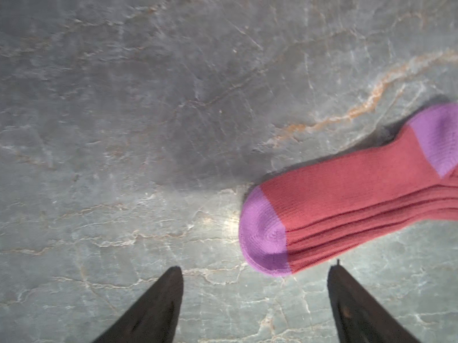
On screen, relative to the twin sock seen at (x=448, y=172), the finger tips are lower.
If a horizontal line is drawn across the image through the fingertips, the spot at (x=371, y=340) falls below it.
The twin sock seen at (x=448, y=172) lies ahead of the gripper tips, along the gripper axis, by 6 cm.
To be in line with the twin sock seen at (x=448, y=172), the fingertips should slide 14 cm right.
